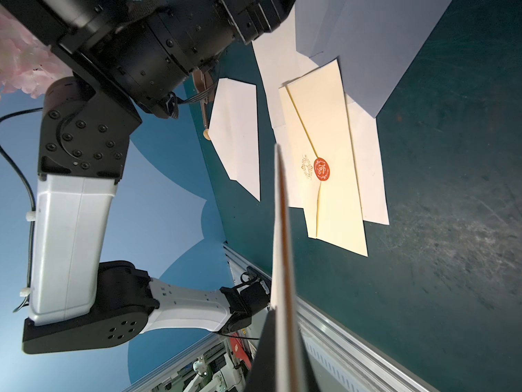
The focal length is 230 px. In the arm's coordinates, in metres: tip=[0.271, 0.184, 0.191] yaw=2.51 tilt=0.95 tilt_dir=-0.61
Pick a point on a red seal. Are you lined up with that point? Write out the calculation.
Red seal: at (322, 171)
Where the gripper would land if lowered vertically: (462, 196)
Gap right in the image ≈ -0.152 m
Gap up in the image ≈ -0.031 m (as if seen from straight overhead; perspective puts the point's pixel above the landing spot)
Image right, in the arm's axes = (cos(yaw), sin(yaw)) = (cos(2.51), sin(2.51)) = (-0.807, 0.590)
Image up, in the arm's axes = (-sin(yaw), cos(yaw)) = (-0.590, -0.807)
Move = gap right * image right + gap up * image up = -0.152 * (-0.807, 0.590) + (-0.031) * (-0.590, -0.807) = (0.141, -0.065) m
Target = tip + move = (0.271, 0.184) + (0.141, -0.065) = (0.412, 0.119) m
Distance to move = sqrt(0.141^2 + (-0.065)^2) = 0.155 m
Lined up (within 0.02 m)? 0.155 >= 0.02, so no
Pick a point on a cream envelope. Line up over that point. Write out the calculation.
Cream envelope: at (313, 102)
Where the gripper would land if lowered vertically: (462, 196)
Gap right in the image ≈ -0.174 m
Gap up in the image ≈ 0.048 m
Image right, in the arm's axes = (cos(yaw), sin(yaw)) = (cos(2.51), sin(2.51)) = (-0.807, 0.590)
Image up, in the arm's axes = (-sin(yaw), cos(yaw)) = (-0.590, -0.807)
Move = gap right * image right + gap up * image up = -0.174 * (-0.807, 0.590) + 0.048 * (-0.590, -0.807) = (0.112, -0.141) m
Target = tip + move = (0.271, 0.184) + (0.112, -0.141) = (0.383, 0.043) m
Distance to move = sqrt(0.112^2 + (-0.141)^2) = 0.180 m
Lined up before the move (within 0.02 m)? 0.180 >= 0.02, so no
